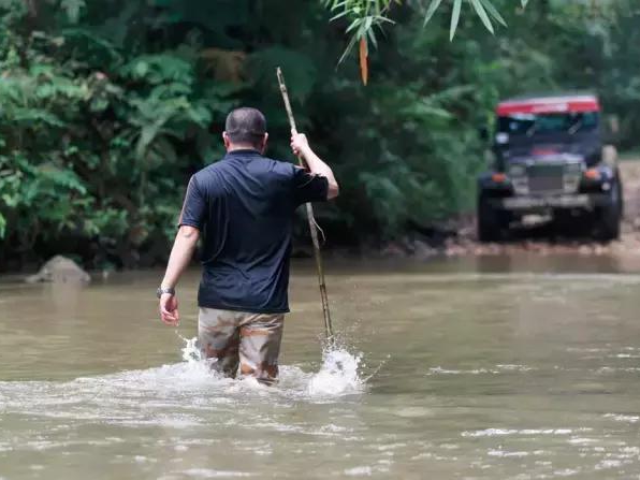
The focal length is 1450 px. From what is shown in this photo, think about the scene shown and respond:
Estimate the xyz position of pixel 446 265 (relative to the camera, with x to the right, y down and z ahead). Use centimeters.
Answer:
(186, 38, 2128)

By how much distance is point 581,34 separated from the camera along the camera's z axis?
40719mm

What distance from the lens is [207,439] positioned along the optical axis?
689 centimetres

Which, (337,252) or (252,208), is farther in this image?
(337,252)

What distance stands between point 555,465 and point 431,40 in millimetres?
20776

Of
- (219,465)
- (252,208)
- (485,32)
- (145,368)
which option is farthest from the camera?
(485,32)

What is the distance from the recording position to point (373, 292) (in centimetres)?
1638

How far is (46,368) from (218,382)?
1.98m

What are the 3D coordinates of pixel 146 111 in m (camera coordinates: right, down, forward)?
(-2.41, -1.79, 20.13)

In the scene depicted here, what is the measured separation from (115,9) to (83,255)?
3.63 metres

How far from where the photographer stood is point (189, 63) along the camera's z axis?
20.6 m

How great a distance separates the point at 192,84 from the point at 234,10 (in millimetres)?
1751

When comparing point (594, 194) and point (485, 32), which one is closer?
point (594, 194)

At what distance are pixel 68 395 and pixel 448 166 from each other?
20.0 meters

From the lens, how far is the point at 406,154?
25.5 m

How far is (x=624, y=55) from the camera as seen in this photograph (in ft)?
136

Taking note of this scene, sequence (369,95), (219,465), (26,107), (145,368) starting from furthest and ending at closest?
(369,95) > (26,107) > (145,368) > (219,465)

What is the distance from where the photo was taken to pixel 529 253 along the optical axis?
78.4ft

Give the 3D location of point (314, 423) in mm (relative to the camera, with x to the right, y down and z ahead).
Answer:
(-30, 939, 7395)

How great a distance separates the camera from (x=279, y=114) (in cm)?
2194

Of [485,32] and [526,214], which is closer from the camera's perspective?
[526,214]

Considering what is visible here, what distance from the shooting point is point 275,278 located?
27.3 ft

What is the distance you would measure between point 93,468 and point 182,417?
138cm
